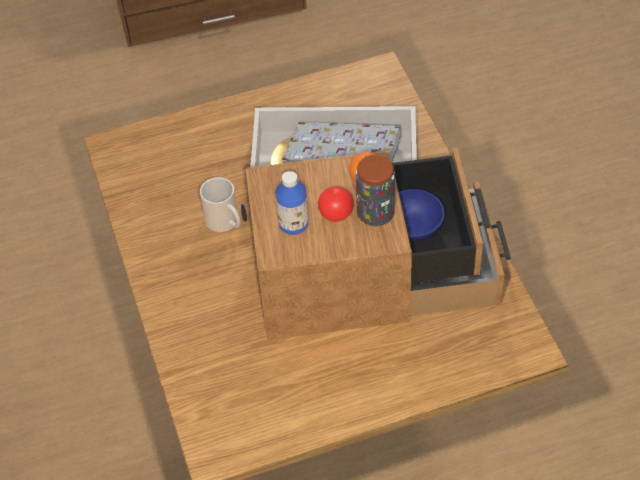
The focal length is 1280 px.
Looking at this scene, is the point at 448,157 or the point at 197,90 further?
the point at 197,90

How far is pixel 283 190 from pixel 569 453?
132.3cm

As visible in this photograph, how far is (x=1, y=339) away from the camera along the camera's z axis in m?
3.68

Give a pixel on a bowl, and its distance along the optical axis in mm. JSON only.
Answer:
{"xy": [421, 213], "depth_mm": 2748}

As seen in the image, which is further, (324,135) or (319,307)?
(324,135)

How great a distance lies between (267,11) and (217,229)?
1717mm

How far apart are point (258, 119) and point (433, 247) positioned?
0.58 metres

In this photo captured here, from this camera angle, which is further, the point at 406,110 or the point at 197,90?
the point at 197,90

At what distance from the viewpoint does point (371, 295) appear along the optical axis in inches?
104.15

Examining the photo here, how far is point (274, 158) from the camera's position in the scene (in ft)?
9.90

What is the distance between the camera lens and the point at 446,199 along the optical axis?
109.35 inches

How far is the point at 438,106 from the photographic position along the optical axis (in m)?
4.18

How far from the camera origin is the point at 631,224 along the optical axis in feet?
12.62

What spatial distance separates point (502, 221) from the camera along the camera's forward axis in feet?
12.71

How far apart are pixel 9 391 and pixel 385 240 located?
4.848ft

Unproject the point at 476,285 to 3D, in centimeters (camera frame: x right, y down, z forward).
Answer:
(32.8, 9.5, 268.5)

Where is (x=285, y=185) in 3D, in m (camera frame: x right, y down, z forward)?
(-0.067, -0.106, 2.492)

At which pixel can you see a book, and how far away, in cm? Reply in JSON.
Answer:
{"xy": [339, 140], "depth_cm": 295.9}

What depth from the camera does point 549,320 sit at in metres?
3.65
